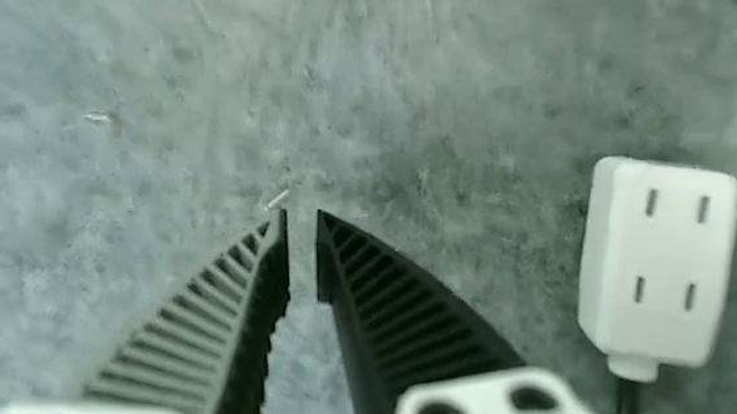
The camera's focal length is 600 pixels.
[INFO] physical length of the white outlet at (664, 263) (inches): 2.0
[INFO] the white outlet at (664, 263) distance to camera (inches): 5.2
